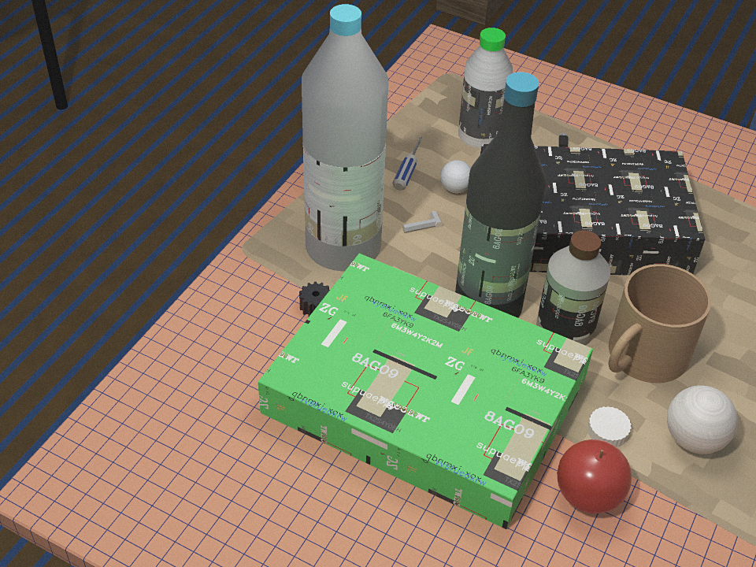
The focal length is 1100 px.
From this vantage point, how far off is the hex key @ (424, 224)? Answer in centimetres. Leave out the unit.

129.0

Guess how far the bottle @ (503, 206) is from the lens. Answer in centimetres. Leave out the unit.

106.0

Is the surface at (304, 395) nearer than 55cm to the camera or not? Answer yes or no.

No

